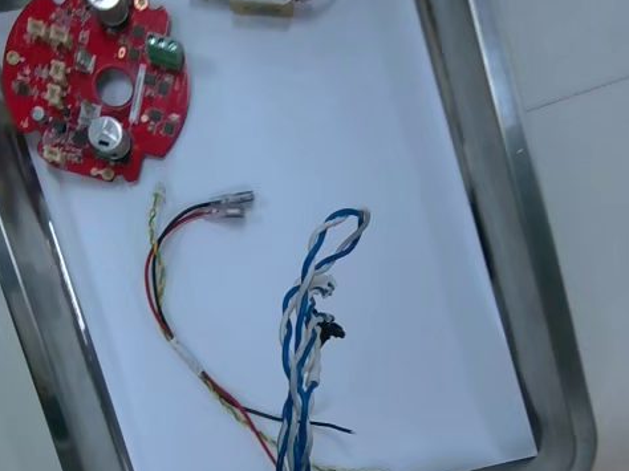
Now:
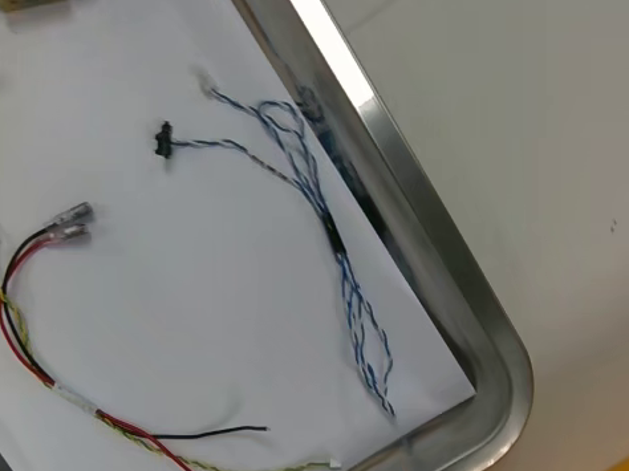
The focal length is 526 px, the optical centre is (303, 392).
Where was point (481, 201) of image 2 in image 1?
[591, 290]
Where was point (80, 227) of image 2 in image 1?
[240, 211]
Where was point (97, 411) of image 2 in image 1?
[202, 373]
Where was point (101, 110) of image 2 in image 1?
[289, 117]
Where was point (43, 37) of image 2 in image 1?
[260, 43]
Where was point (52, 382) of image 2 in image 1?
[171, 336]
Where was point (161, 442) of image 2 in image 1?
[249, 415]
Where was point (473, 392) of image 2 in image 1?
[535, 453]
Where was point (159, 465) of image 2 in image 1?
[241, 435]
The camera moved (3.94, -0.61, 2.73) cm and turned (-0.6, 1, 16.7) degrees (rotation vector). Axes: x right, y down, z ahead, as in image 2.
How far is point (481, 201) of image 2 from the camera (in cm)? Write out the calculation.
In image 1: (591, 290)
Lens distortion: small
Corrected for the turn = (591, 290) rotated by (0.6, -1, -16.7) degrees = (538, 209)
Shift in x = 538 - 481 = 57 px
Pixels from centre = 538 - 303 = 235 px
Depth = (focal length * move right - pixels from centre * move ahead) / shift = (526 * 3.94 - 235 * 2.73) / 57 = (2072.44 - 641.55) / 57 = 1430.89 / 57 = 25.1 cm
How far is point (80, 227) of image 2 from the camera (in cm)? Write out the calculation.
In image 1: (240, 211)
Lens distortion: small
Corrected for the turn = (240, 211) rotated by (0.6, -1, -16.7) degrees = (180, 232)
Shift in x = 180 - 80 = 100 px
Pixels from centre = 180 - 303 = -123 px
Depth = (focal length * move right - pixels from centre * move ahead) / shift = (526 * 3.94 - (-123) * 2.73) / 100 = (2072.44 - (-335.79)) / 100 = 2408.23 / 100 = 24.1 cm
